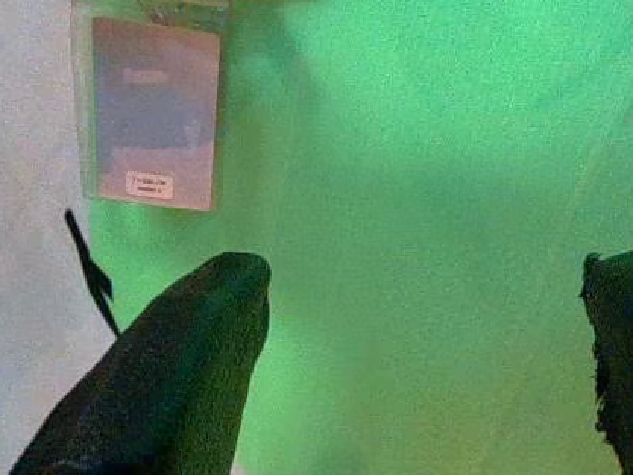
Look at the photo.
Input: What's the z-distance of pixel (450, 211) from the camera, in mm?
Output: ~182mm
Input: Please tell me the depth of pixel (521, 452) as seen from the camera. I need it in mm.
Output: ~184mm
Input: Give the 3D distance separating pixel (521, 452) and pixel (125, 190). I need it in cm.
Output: ~18.7cm
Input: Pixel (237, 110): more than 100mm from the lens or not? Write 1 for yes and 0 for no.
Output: 1
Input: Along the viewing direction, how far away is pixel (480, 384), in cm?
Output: ~18.9cm
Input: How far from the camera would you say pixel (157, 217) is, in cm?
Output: ~31.9cm
